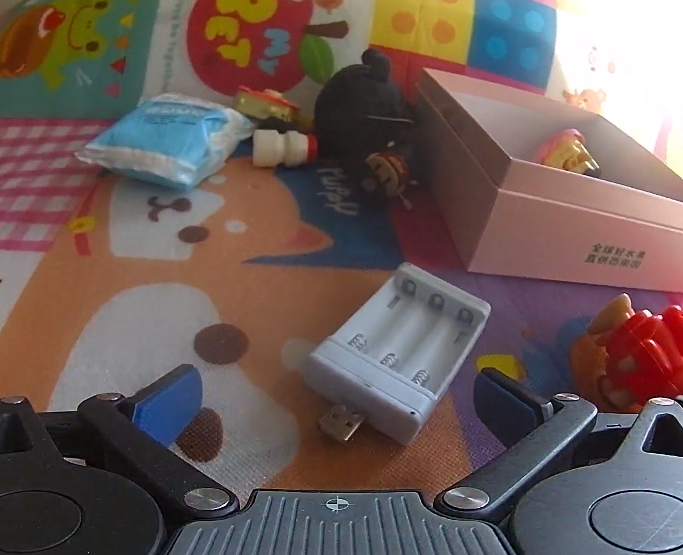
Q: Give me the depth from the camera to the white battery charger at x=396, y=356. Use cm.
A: 16.8
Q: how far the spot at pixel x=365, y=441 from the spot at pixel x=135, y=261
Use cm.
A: 14.2
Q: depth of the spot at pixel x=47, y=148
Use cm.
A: 29.4
